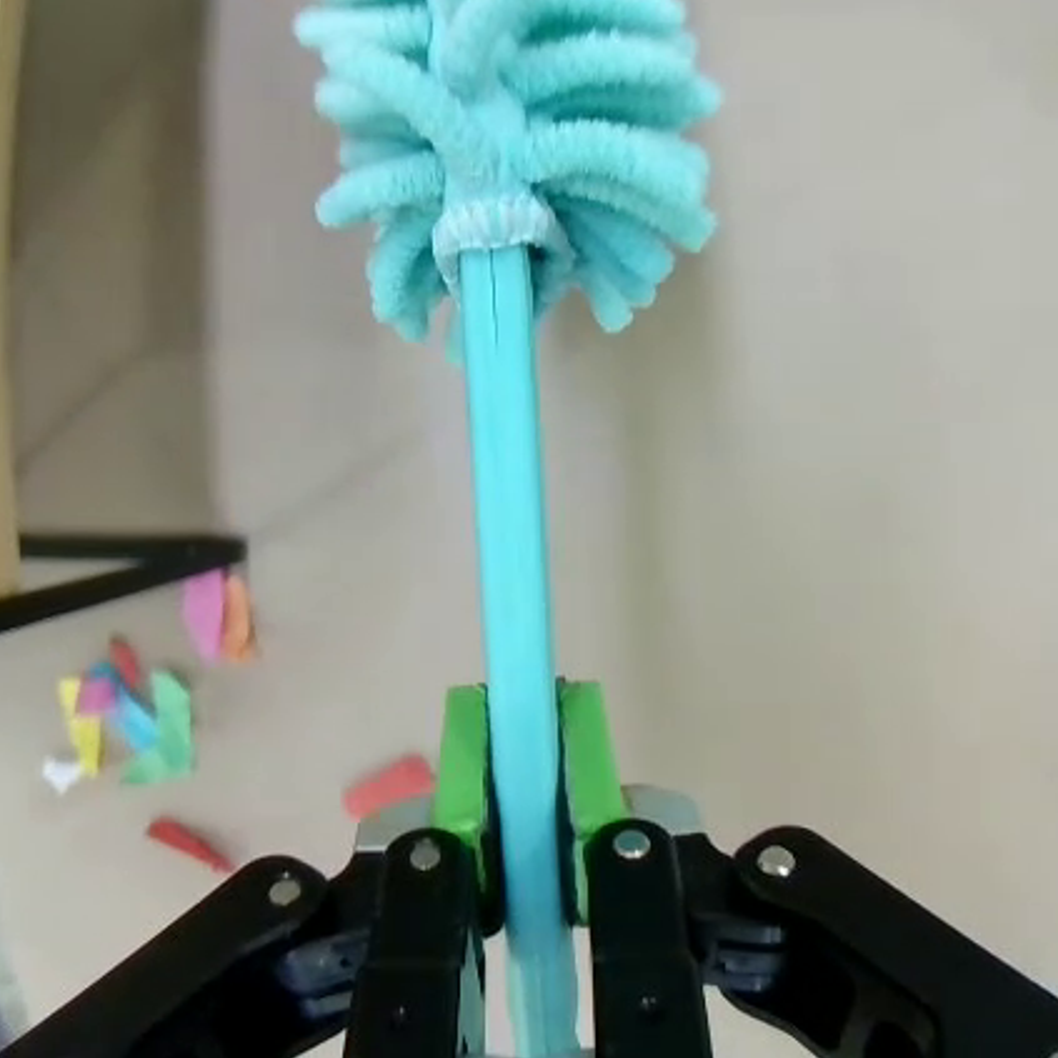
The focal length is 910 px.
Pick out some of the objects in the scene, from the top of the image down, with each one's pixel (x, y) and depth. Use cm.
- colored paper scrap: [203, 596]; 40.5 cm
- colored paper scrap: [236, 626]; 40.3 cm
- colored paper scrap: [126, 661]; 42.2 cm
- colored paper scrap: [98, 696]; 42.7 cm
- colored paper scrap: [173, 701]; 41.5 cm
- colored paper scrap: [131, 719]; 42.1 cm
- colored paper scrap: [83, 731]; 43.2 cm
- colored paper scrap: [148, 769]; 42.2 cm
- colored paper scrap: [61, 774]; 43.9 cm
- colored paper scrap: [411, 776]; 38.5 cm
- colored paper scrap: [168, 831]; 42.3 cm

